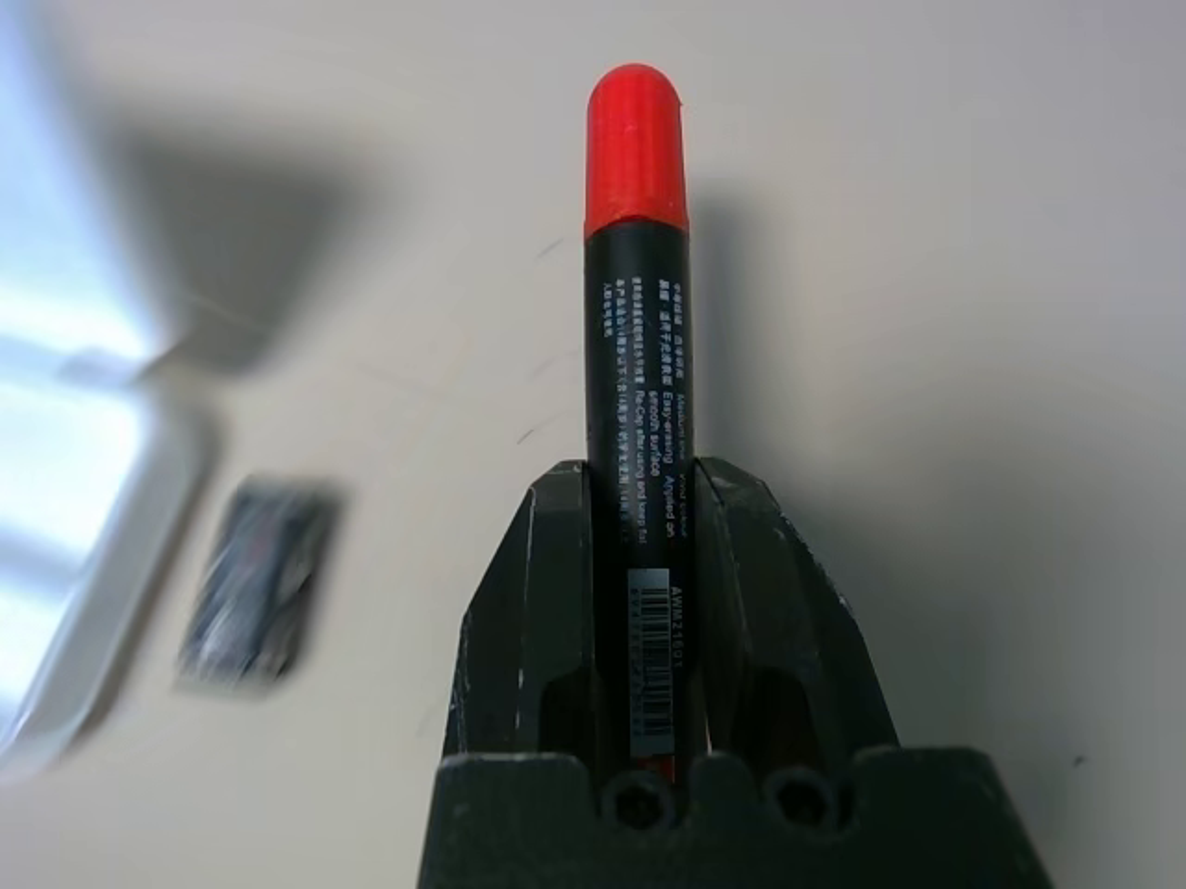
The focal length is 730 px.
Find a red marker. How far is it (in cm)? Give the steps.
Position in the image: (636, 199)
Edges: (588, 423), (692, 421)
Span in pixels = sqrt((692 - 588)^2 + (423 - 421)^2) = 104 px
True span ≈ 1.6 cm
Depth = focal length * true span / span in pixels = 730 * 1.6 / 104 = 11.2 cm
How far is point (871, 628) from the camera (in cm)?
14.7
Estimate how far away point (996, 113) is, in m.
0.177
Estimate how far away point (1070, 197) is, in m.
0.168
